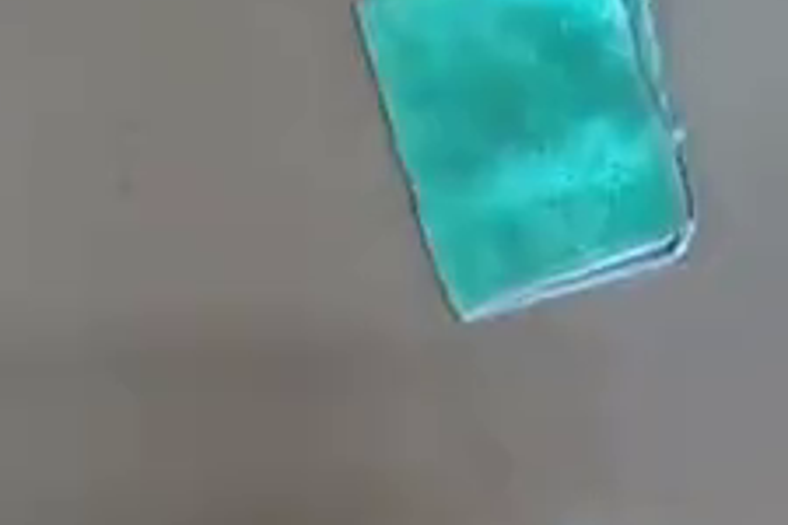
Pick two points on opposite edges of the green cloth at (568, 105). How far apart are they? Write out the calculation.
Actual size ≈ 11.8 cm
Endpoints: (396, 159), (663, 77)
Apparent size = √((663 - 396)² + (159 - 77)²) = 279 px
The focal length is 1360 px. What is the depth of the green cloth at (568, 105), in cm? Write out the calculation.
Depth = focal length × actual size / apparent size = 1360 × 11.8 / 279 = 57.5 cm
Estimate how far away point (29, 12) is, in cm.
60.4
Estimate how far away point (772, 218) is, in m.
0.584
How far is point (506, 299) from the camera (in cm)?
59.6
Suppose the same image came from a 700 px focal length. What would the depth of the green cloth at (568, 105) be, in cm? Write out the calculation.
Depth = focal length × actual size / apparent size = 700 × 11.8 / 279 = 29.6 cm
